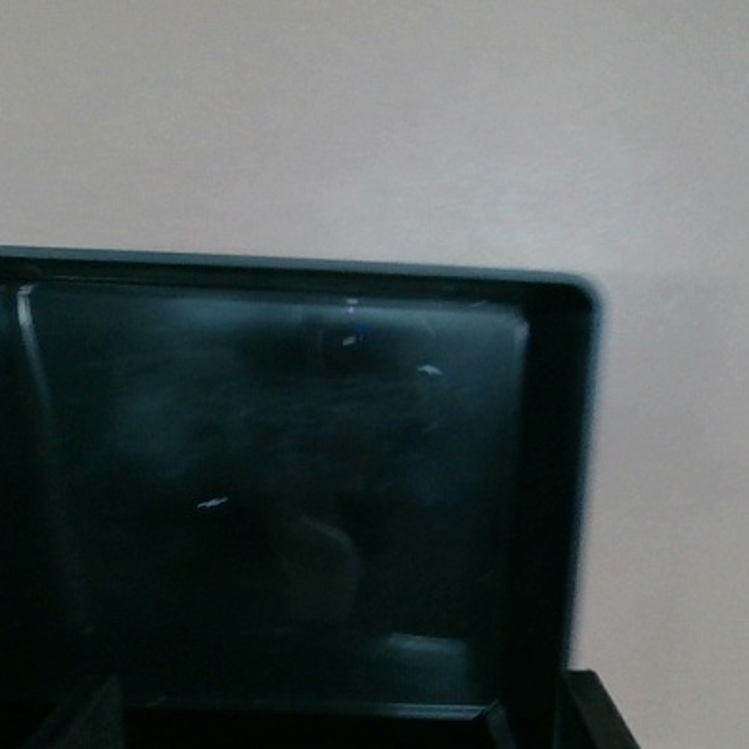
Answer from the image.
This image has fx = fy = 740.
1. how much left or right till im lined up with the box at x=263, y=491
Answer in a sentence.
Measured left/right from the fingertips, the box sits 5.2 centimetres left.
2. How far forward along the tool axis does the box sit relative to the gripper's fingertips? Answer in a sentence.
Ignoring sideways offset, the box is ahead of the fingertips along the tool axis by 21.6 centimetres.
